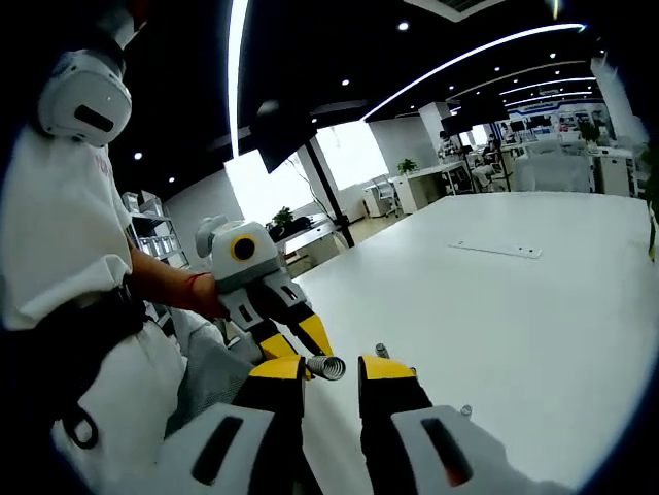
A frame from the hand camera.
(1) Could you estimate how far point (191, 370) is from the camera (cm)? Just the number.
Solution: 24.6
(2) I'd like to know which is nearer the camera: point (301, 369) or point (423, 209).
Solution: point (301, 369)
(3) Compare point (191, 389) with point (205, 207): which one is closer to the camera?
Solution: point (191, 389)
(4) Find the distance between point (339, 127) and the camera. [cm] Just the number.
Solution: 481.5
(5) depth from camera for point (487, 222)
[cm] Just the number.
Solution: 60.9
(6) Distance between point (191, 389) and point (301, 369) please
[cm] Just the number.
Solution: 26.9
